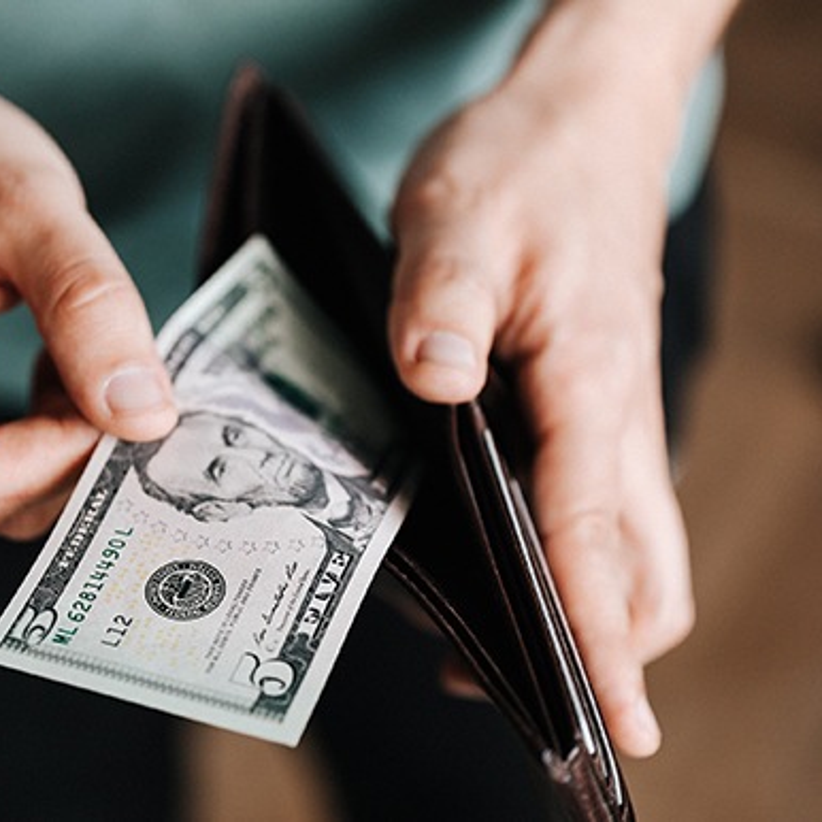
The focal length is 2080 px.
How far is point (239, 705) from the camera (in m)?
0.424
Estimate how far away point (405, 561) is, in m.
0.440
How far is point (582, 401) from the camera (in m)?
0.473
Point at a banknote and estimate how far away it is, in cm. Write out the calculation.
Pixel: (224, 522)
Endpoints: (135, 701), (326, 322)
Apparent size = sqrt((326 - 135)^2 + (701 - 322)^2) = 424 px
Real size: about 9.3 cm
Depth = focal length * real size / apparent size = 2080 * 9.3 / 424 = 45.6 cm
